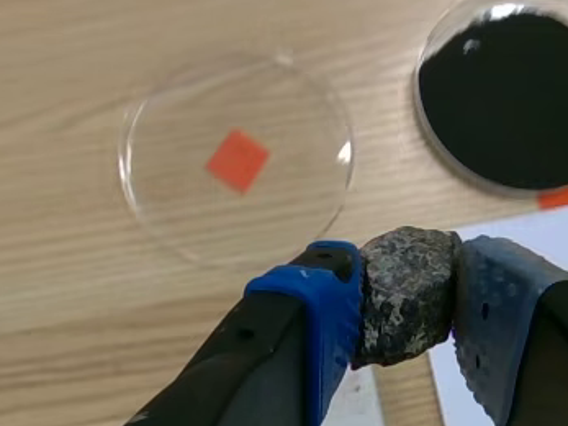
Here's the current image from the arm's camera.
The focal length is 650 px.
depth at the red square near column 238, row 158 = 0.258 m
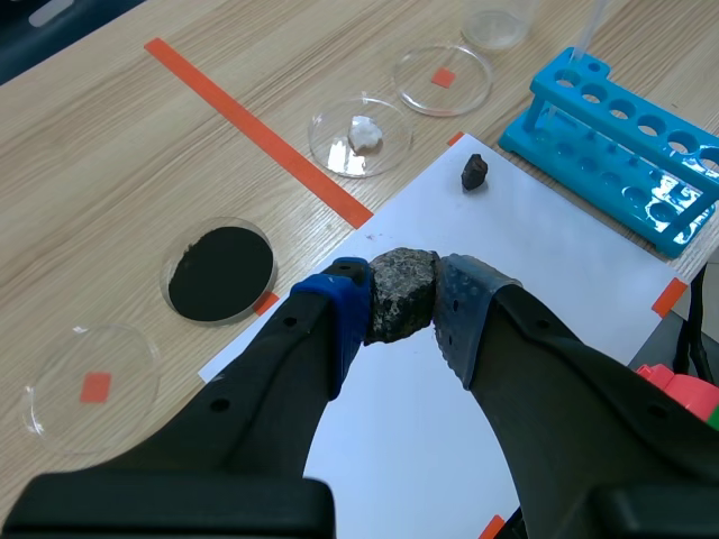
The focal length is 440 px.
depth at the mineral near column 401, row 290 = 0.137 m
